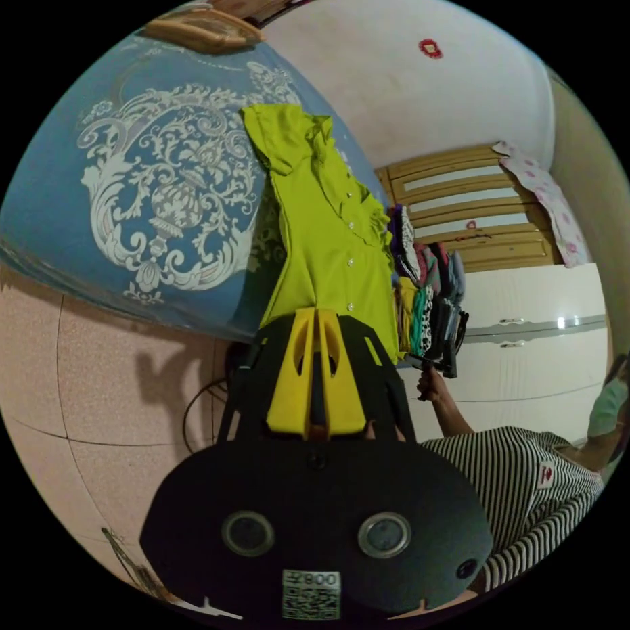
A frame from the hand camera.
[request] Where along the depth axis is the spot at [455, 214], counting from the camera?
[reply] The spot at [455, 214] sits 1821 mm from the camera.
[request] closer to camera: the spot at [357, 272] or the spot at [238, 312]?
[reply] Comparing how far the spot at [357, 272] and the spot at [238, 312] are from the camera, the nearer is the spot at [238, 312].
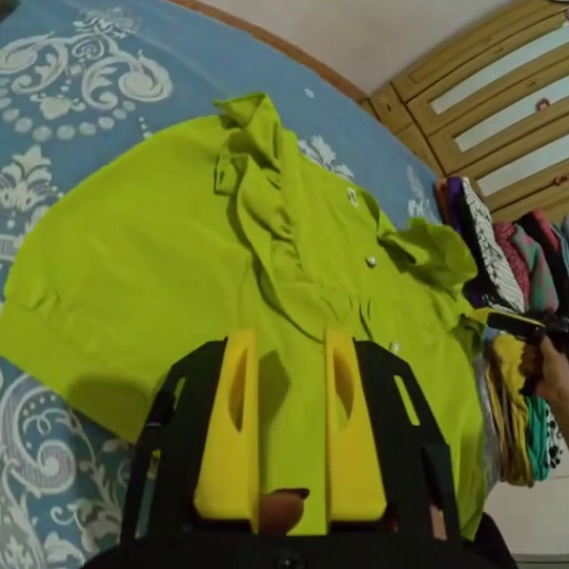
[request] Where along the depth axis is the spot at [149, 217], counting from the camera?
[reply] The spot at [149, 217] sits 274 mm from the camera.
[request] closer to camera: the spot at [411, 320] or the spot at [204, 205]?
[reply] Comparing how far the spot at [411, 320] and the spot at [204, 205] are from the camera, the nearer is the spot at [204, 205].
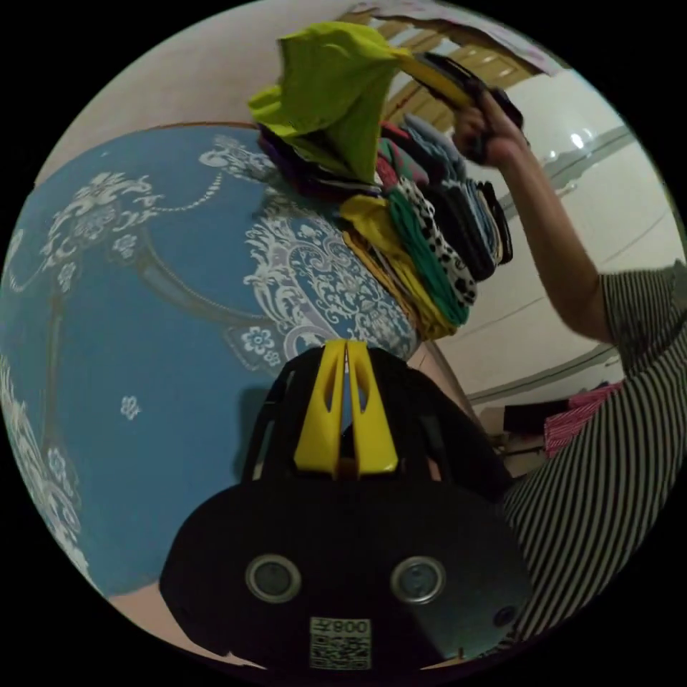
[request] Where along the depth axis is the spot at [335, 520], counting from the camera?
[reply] The spot at [335, 520] sits 42 mm from the camera.
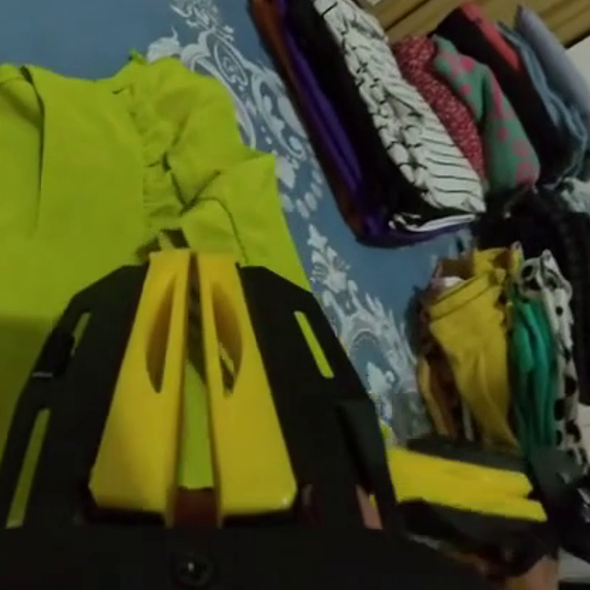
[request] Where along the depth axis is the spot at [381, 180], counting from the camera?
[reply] The spot at [381, 180] sits 516 mm from the camera.
